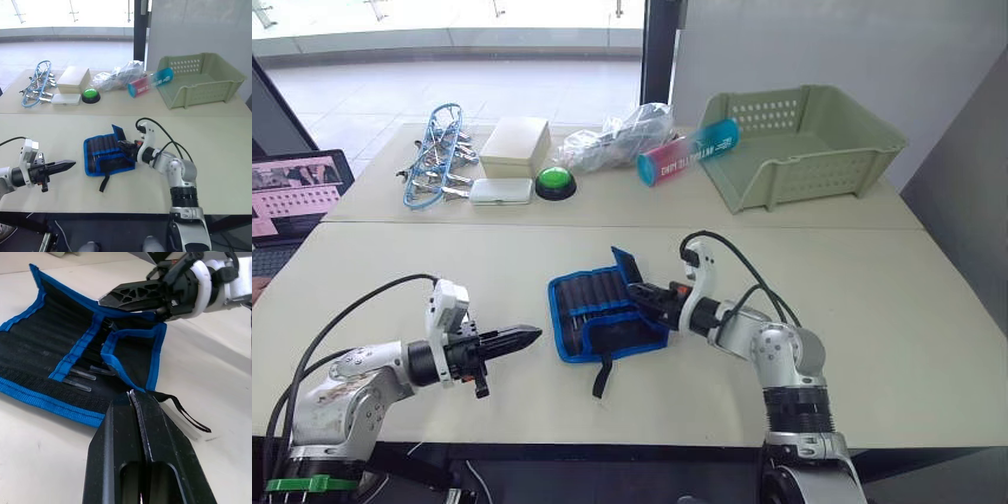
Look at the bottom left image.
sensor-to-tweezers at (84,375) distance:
18.0 cm
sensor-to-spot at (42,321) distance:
21.6 cm
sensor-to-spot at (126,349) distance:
23.2 cm
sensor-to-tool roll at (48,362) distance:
17.8 cm
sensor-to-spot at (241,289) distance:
25.3 cm
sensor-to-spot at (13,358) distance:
16.7 cm
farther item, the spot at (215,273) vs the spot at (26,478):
the spot at (215,273)
